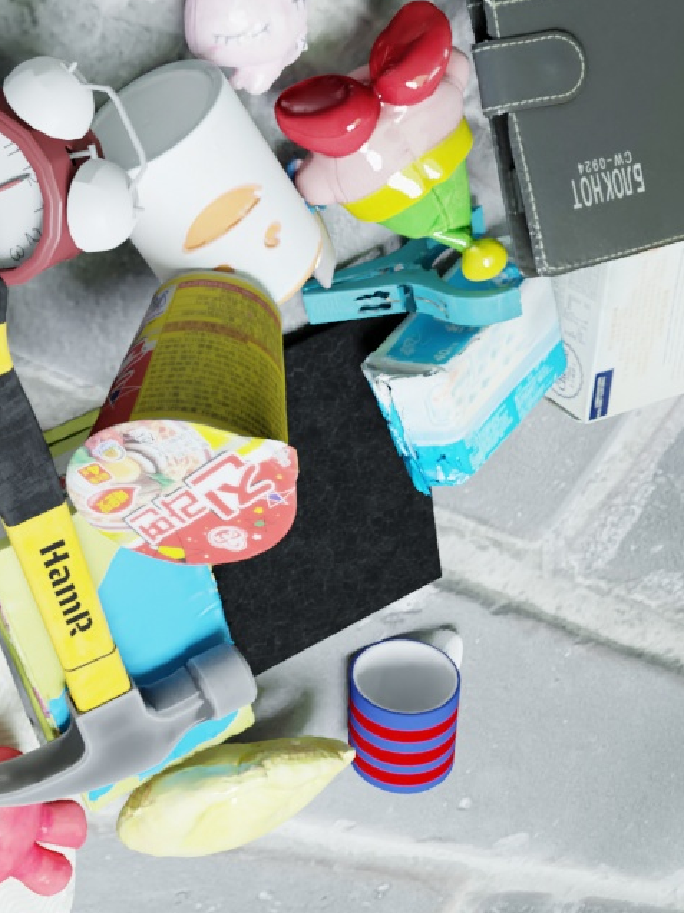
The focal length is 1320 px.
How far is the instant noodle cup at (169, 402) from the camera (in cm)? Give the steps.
Endpoints: (188, 272), (188, 564)
Real span: about 13.5 cm
Span in the image = 564 - 272 = 292 px
Distance from the camera = focal length * real span / span in the image = 1320 * 13.5 / 292 = 61.0 cm
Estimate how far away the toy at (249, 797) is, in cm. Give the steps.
Endpoints: (127, 848), (341, 741)
Real span: about 15.4 cm
Span in the image = sqrt((341 - 127)^2 + (848 - 741)^2) = 239 px
Distance from the camera = focal length * real span / span in the image = 1320 * 15.4 / 239 = 85.1 cm
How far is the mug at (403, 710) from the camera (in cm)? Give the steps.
Endpoints: (403, 636), (403, 793)
Real span: about 11.1 cm
Span in the image = 793 - 636 = 157 px
Distance from the camera = focal length * real span / span in the image = 1320 * 11.1 / 157 = 93.3 cm
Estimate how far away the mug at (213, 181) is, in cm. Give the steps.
Endpoints: (135, 78), (285, 304)
Real span: about 13.2 cm
Span in the image = sqrt((285 - 135)^2 + (304 - 78)^2) = 271 px
Distance from the camera = focal length * real span / span in the image = 1320 * 13.2 / 271 = 64.3 cm
